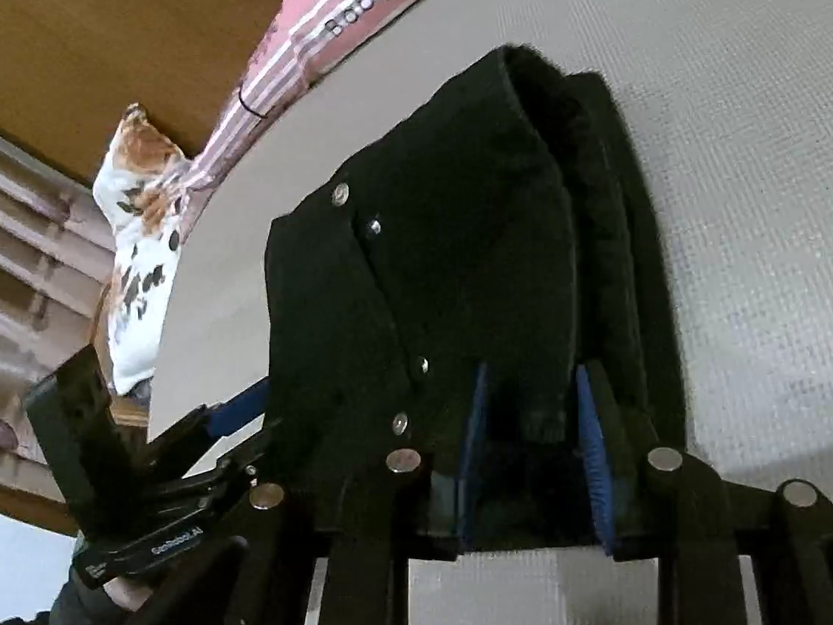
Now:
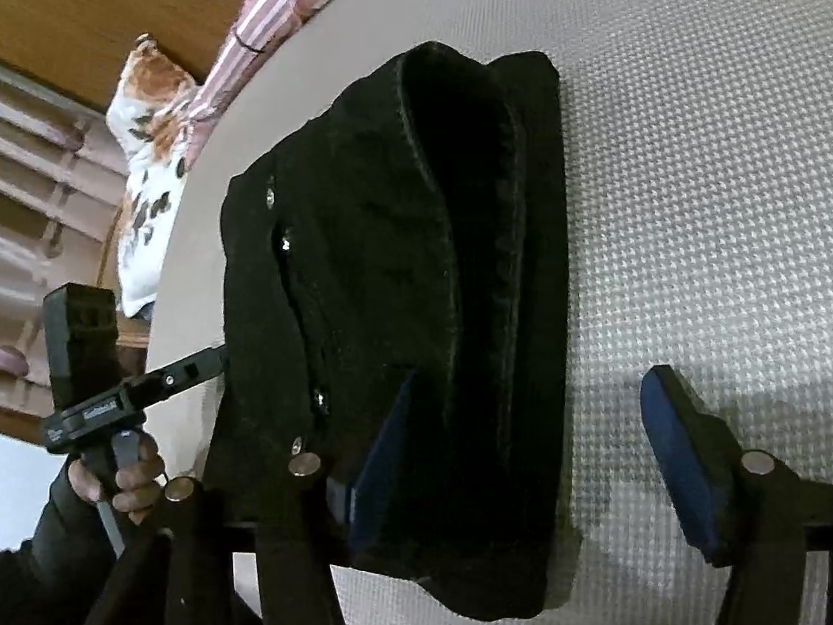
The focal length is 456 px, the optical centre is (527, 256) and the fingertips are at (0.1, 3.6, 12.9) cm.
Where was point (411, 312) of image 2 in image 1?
[522, 292]
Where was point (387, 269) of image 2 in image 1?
[490, 254]
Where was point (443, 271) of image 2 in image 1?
[564, 242]
